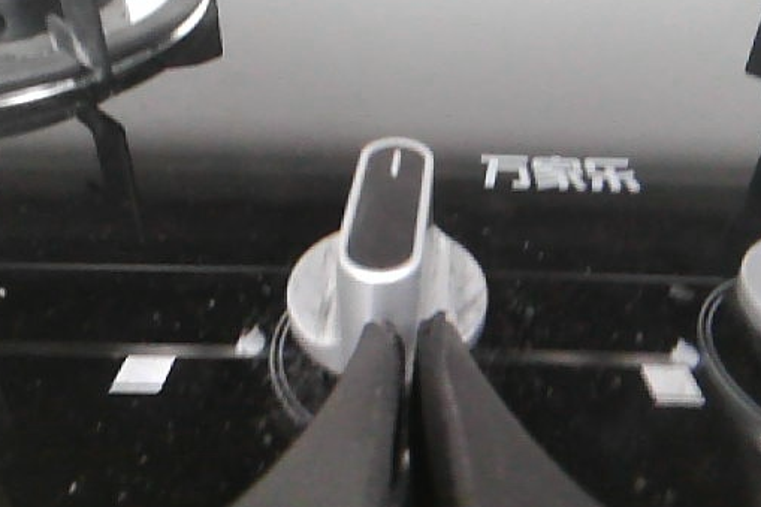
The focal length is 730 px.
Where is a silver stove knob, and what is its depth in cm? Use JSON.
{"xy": [390, 269], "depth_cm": 12.9}
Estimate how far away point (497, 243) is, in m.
0.203
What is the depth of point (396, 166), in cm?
15.5
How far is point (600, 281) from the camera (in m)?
0.191
